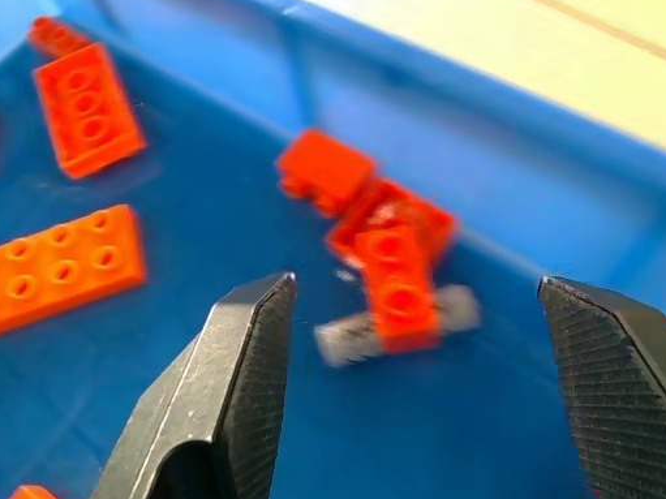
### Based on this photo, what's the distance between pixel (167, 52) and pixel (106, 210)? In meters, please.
roughly 0.075 m

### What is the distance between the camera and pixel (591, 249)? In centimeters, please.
roughly 14.3 cm

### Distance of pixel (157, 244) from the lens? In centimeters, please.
roughly 18.9 cm

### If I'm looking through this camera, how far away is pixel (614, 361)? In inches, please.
roughly 2.9 in

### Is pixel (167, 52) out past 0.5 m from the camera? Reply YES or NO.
NO

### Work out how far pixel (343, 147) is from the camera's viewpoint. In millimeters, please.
roughly 179 mm

